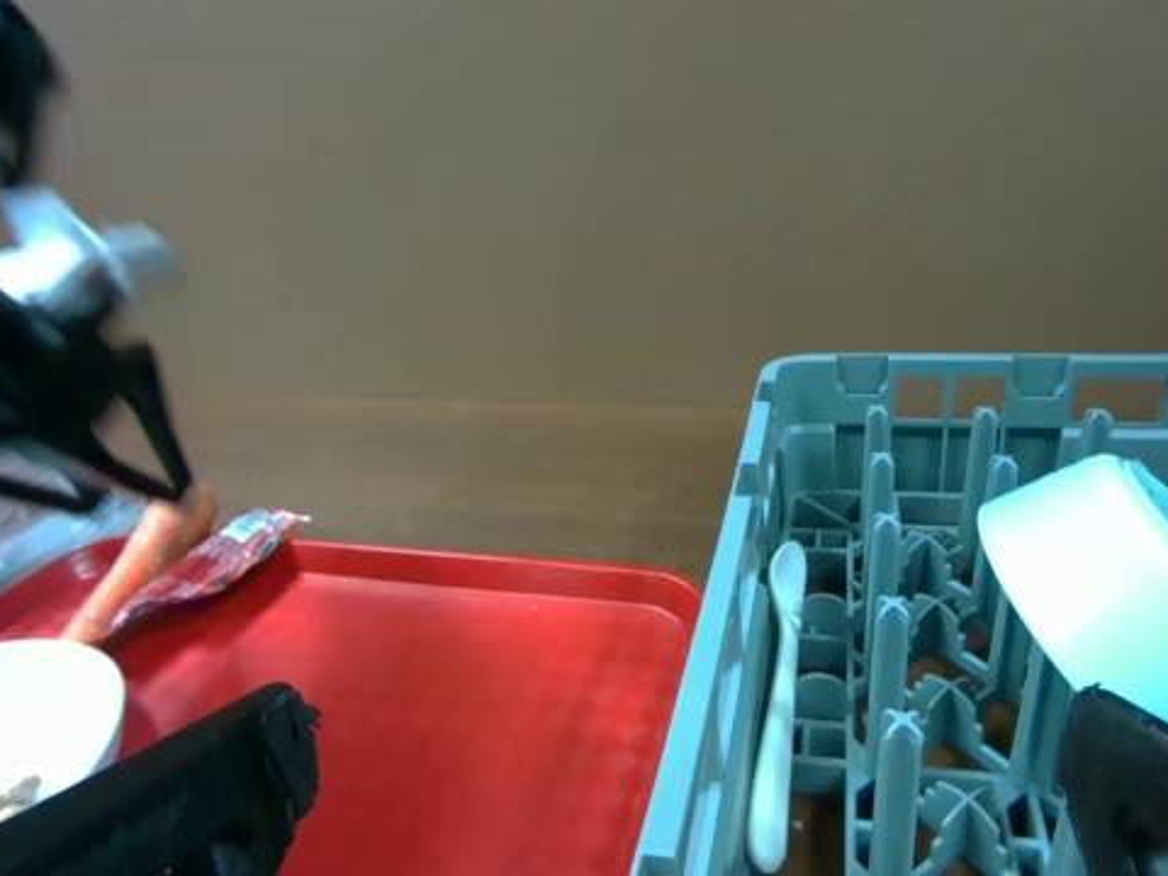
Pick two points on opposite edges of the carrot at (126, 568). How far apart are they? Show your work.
Physical size ~ 10.4 cm
Edge pixels: (68, 625), (210, 489)
Apparent size = sqrt((210 - 68)**2 + (625 - 489)**2) = 197 px
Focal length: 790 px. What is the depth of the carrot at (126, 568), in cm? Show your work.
Distance = focal length * physical size / apparent size = 790 * 10.4 / 197 = 41.7 cm
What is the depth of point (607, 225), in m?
0.615
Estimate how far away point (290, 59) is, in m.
0.612
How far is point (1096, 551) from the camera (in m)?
0.249
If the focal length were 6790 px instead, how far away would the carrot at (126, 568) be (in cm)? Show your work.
Distance = focal length * physical size / apparent size = 6790 * 10.4 / 197 = 358.5 cm
